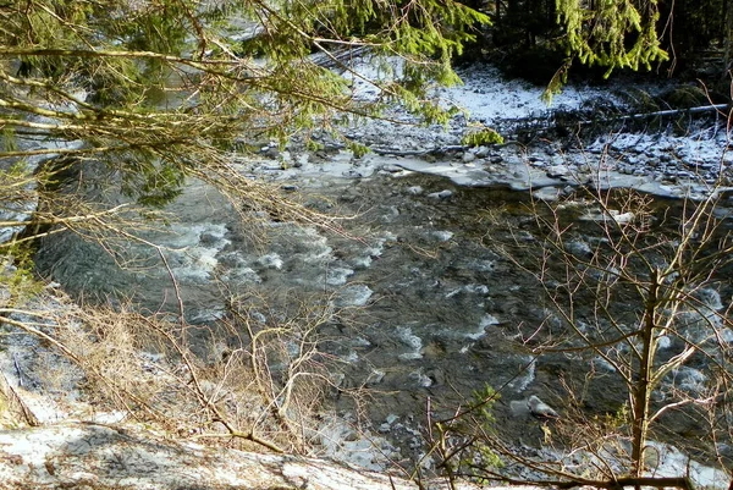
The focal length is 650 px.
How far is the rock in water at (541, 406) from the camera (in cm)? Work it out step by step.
Edges: (529, 397), (557, 418)
Real size ≈ 39.6 cm
Size in pixels = sqrt((557 - 529)^2 + (418 - 397)^2) = 35 px
Depth = focal length * real size / size in pixels = 650 * 39.6 / 35 = 735.4 cm
